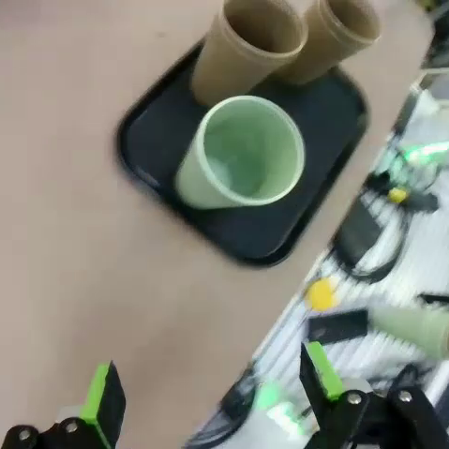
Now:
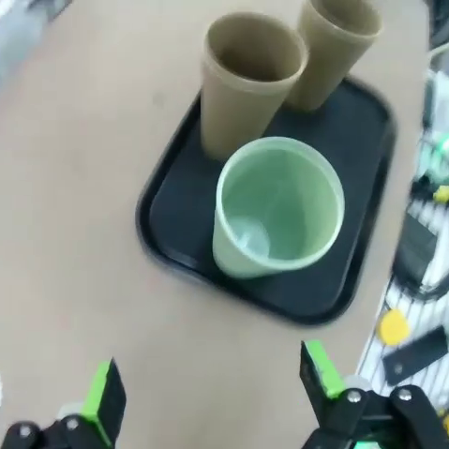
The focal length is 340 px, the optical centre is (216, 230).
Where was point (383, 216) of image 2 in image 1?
[335, 192]
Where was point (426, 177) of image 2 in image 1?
[385, 175]
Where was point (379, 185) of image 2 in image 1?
[338, 165]
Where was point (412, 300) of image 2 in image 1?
[347, 277]
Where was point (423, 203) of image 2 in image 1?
[376, 196]
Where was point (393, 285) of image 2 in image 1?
[331, 257]
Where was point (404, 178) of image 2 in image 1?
[364, 168]
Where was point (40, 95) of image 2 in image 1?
out of view
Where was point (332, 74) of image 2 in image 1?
[322, 61]
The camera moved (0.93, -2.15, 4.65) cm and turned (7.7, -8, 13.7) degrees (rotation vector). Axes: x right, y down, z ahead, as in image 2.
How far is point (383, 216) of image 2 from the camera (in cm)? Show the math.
Same point in image 1: (335, 192)
Lens distortion: too large to triangulate
Depth by eye ≈ 40.0 cm
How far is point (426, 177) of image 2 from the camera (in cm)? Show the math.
Same point in image 1: (385, 175)
Lens distortion: too large to triangulate
Depth by eye ≈ 57.0 cm
